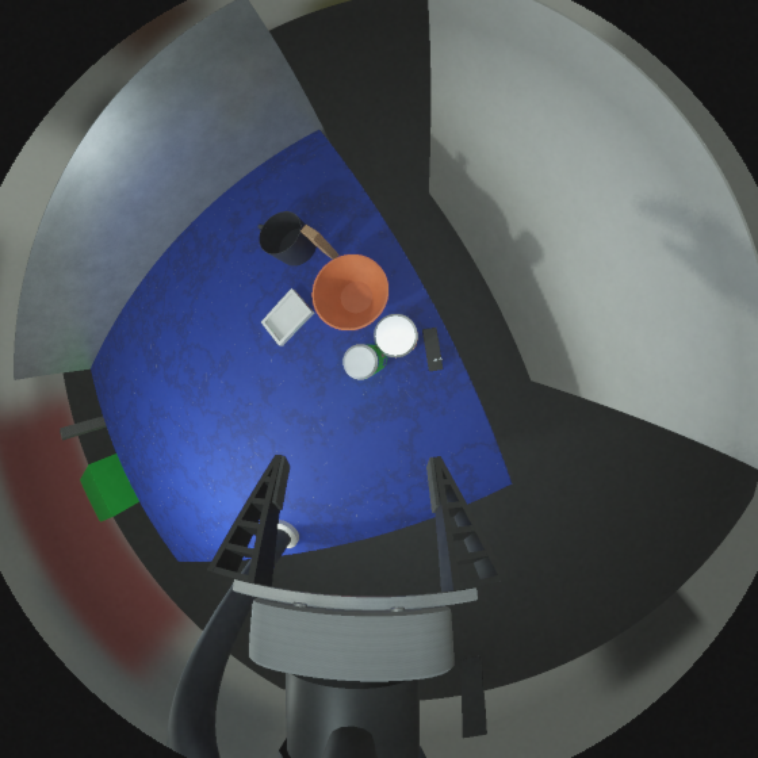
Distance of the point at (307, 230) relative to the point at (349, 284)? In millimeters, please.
145 mm
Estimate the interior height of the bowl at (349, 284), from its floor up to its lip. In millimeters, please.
57 mm
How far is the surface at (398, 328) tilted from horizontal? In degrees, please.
0°
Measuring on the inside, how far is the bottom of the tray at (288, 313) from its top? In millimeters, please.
10 mm
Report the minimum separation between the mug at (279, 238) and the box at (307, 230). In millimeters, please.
21 mm
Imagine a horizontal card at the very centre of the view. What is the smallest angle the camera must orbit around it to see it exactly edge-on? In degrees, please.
79°
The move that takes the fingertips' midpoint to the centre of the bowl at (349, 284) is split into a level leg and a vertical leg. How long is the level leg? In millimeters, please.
183 mm
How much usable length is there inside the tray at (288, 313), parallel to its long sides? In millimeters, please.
88 mm
